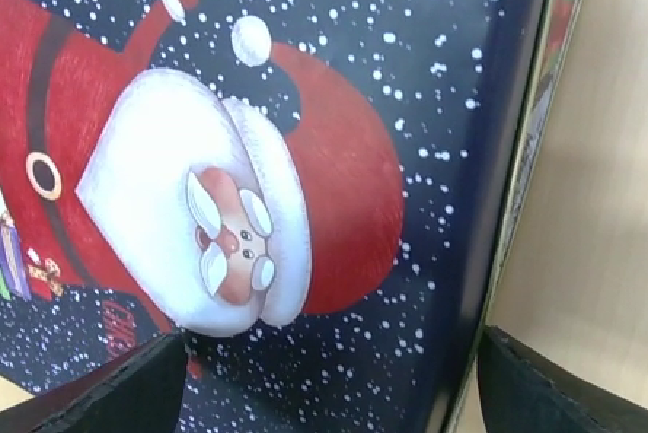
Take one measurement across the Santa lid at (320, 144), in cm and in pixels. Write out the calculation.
True size ≈ 5.2 cm
Edges: (310, 56), (340, 309)
Size in pixels = sqrt((340 - 310)^2 + (309 - 56)^2) = 255 px
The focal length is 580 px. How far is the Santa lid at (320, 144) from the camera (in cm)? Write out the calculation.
Distance from the camera = focal length * true size / size in pixels = 580 * 5.2 / 255 = 11.8 cm
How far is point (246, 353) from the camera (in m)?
0.14
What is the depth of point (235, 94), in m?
0.12
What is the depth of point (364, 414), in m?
0.13
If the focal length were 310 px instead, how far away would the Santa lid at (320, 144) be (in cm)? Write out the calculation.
Distance from the camera = focal length * true size / size in pixels = 310 * 5.2 / 255 = 6.3 cm
